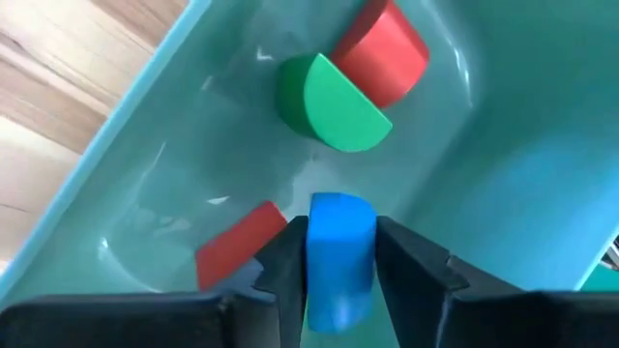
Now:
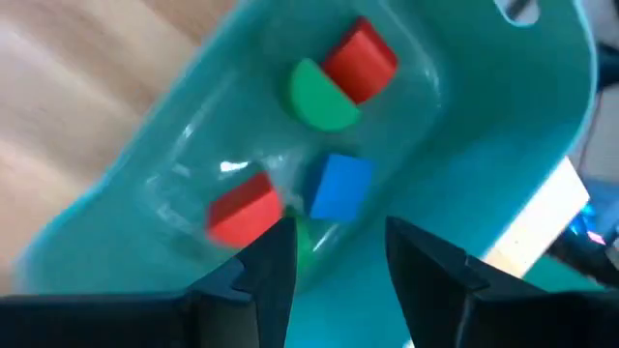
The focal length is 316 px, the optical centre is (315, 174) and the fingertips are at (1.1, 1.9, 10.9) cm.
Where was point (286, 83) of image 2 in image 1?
[283, 88]
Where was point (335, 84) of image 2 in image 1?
[353, 87]
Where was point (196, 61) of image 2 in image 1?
[154, 72]
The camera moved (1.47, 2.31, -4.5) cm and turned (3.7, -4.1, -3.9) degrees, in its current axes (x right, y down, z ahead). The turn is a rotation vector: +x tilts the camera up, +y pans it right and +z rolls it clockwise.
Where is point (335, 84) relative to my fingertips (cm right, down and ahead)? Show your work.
In image 1: (353, 87)
Lens distortion: small
With the camera's turn undone = (353, 87) rotated by (-3.7, 4.1, 3.9) degrees = (381, 111)
Parallax in x = 381 − 335 = 46 px
Pixels from centre = 381 − 315 = 66 px
Depth = (focal length × move right − pixels from centre × move ahead) / parallax = (316 × 1.47 − 66 × (-4.5)) / 46 = (464.52 − (-297)) / 46 = 761.52 / 46 = 16.6 cm
Right of the camera = (x − centre x) × depth / focal length = (335 − 315) × 16.6 / 316 = 1.1 cm
Down from the camera = (y − centre y) × depth / focal length = (84 − 174) × 16.6 / 316 = -4.7 cm
Offset = (right, down, depth) − fingertips = (1.1, -4.7, 16.6) − (1.1, 1.9, 10.9) = (0.0, -6.6, 5.7) cm
Between the fingers? no
